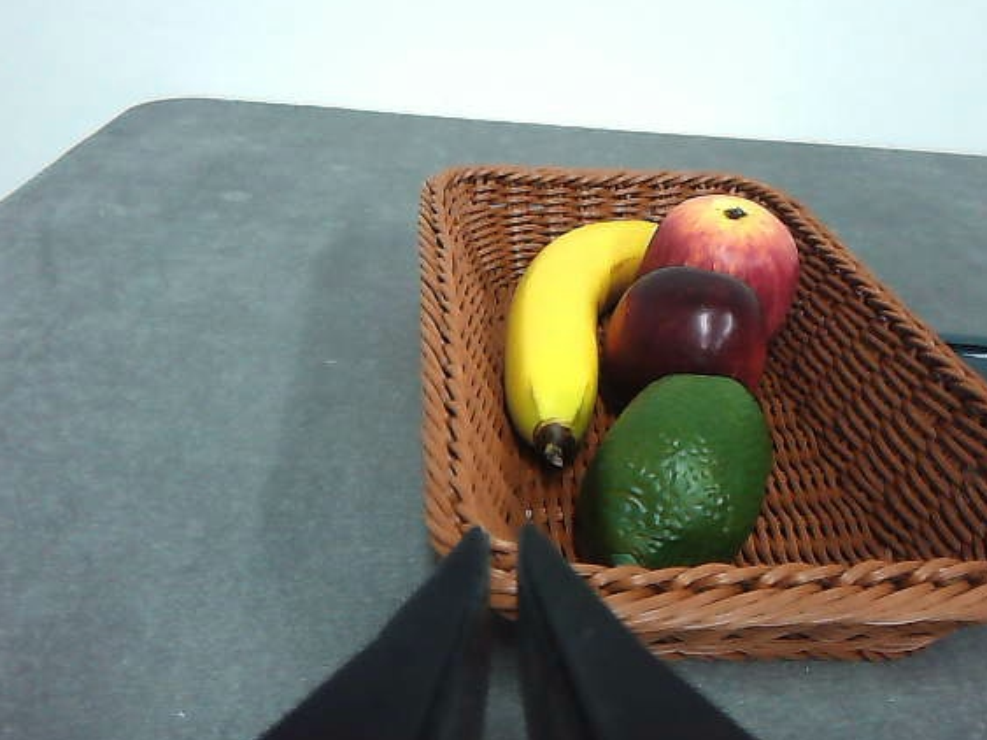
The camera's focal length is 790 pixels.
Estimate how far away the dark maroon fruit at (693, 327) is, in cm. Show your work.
Actual size ≈ 6.2 cm
Edge pixels: (602, 344), (763, 315)
Apparent size = √((763 - 602)² + (344 - 315)²) = 164 px
Distance = focal length × actual size / apparent size = 790 × 6.2 / 164 = 29.9 cm
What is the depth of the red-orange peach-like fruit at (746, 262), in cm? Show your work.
Actual size ≈ 6.4 cm
Edge pixels: (663, 220), (796, 288)
Apparent size = √((796 - 663)² + (288 - 220)²) = 149 px
Distance = focal length × actual size / apparent size = 790 × 6.4 / 149 = 33.9 cm
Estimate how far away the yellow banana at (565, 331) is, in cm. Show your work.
Actual size ≈ 3.8 cm
Edge pixels: (509, 312), (598, 343)
Apparent size = √((598 - 509)² + (343 - 312)²) = 94 px
Distance = focal length × actual size / apparent size = 790 × 3.8 / 94 = 31.9 cm
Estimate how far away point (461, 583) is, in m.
0.101
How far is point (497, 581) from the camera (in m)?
0.189
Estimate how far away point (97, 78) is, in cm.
66.5
